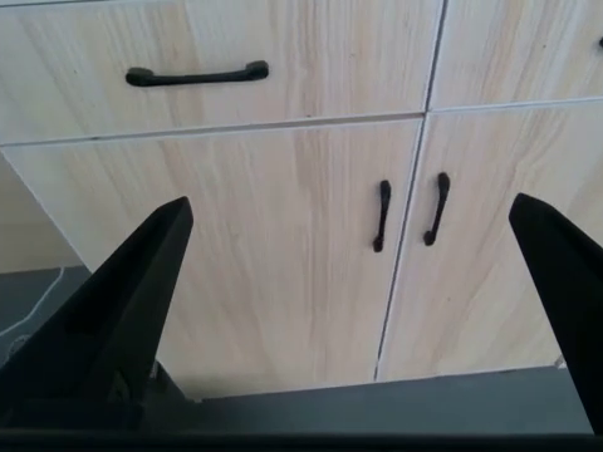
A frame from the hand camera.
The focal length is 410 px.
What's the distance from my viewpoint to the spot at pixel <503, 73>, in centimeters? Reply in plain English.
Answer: The spot at pixel <503, 73> has a depth from the camera of 42.3 centimeters.
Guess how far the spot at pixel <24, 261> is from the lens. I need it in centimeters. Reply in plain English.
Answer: The spot at pixel <24, 261> is at a depth of 139.3 centimeters.
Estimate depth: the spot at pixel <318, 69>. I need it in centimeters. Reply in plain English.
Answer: In camera coordinates, the spot at pixel <318, 69> has a depth of 39.7 centimeters.
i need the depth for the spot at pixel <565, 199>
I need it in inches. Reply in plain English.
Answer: The spot at pixel <565, 199> sits 24.0 inches from the camera.
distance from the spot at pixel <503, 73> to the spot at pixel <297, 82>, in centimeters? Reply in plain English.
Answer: As the crow flies, the spot at pixel <503, 73> to the spot at pixel <297, 82> is 22.0 centimeters.
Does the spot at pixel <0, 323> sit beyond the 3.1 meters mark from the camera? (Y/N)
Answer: N
